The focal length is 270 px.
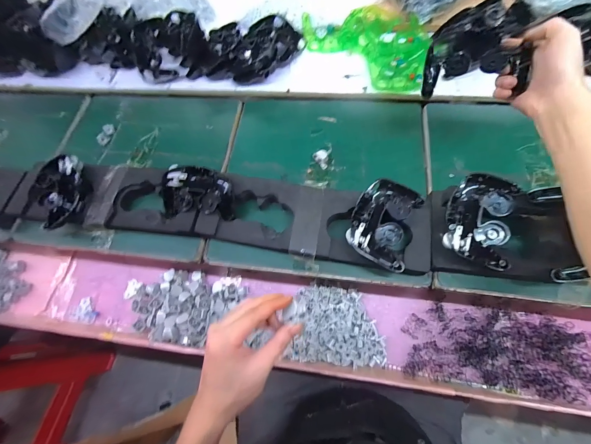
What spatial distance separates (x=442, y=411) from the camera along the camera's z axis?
1.609ft

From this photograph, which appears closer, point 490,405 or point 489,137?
point 489,137

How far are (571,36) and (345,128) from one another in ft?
1.128

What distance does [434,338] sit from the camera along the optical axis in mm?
478

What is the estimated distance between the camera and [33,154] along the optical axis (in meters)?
0.757

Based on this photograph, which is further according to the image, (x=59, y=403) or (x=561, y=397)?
(x=59, y=403)

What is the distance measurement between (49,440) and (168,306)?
100.0 centimetres

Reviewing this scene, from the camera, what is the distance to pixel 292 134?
0.589 metres

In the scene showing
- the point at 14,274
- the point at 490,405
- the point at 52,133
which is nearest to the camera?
the point at 14,274

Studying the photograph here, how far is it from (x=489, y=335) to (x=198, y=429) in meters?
0.481

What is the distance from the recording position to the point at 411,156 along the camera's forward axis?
1.775ft

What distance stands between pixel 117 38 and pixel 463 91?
836 mm

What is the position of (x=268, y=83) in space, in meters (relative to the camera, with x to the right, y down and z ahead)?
(-0.064, -0.328, 0.632)

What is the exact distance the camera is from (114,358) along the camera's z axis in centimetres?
120.2

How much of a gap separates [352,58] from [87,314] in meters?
0.821

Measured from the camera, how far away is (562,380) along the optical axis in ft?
1.419

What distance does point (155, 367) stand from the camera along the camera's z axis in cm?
140.1

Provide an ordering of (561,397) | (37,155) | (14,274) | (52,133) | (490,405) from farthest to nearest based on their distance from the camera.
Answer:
(490,405), (52,133), (37,155), (14,274), (561,397)

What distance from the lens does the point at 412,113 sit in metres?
0.578

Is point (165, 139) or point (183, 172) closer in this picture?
point (183, 172)

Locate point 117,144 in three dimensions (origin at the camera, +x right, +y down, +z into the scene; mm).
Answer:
(-427, -186, 640)

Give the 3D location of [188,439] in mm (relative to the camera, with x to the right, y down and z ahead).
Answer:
(-115, 234, 287)

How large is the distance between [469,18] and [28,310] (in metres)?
1.127
